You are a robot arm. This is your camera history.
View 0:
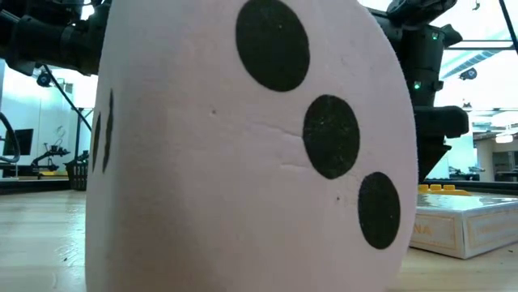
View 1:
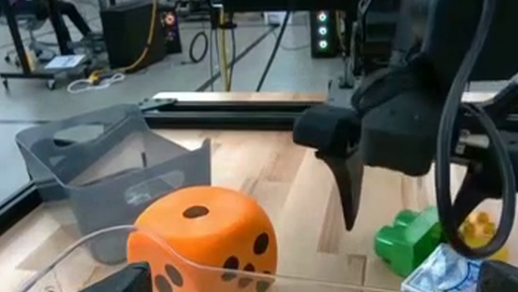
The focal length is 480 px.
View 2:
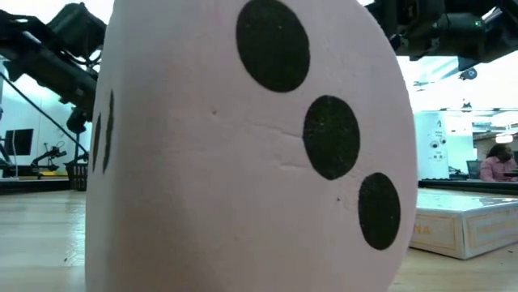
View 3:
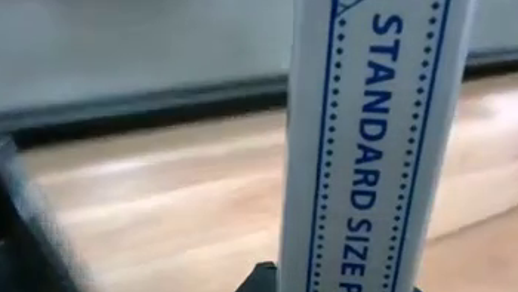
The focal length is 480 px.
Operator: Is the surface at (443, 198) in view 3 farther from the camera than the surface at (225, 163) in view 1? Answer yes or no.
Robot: no
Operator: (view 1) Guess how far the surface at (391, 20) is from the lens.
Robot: 56.5 centimeters
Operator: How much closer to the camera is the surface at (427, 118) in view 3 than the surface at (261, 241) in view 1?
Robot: 27.8 centimeters
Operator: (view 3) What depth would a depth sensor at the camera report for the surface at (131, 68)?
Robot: 177.3 centimeters
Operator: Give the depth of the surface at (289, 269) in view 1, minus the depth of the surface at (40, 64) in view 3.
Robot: -132.8 centimeters
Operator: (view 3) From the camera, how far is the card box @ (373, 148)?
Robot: 5.6 centimeters
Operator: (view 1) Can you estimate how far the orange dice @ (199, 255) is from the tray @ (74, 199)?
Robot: 15.1 centimeters
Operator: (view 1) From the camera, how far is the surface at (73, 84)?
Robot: 415.7 centimeters
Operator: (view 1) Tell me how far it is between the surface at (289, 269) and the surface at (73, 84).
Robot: 413.2 centimeters
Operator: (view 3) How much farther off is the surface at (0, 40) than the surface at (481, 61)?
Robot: 136.3 centimeters
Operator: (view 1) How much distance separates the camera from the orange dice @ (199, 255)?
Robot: 29.9 centimeters
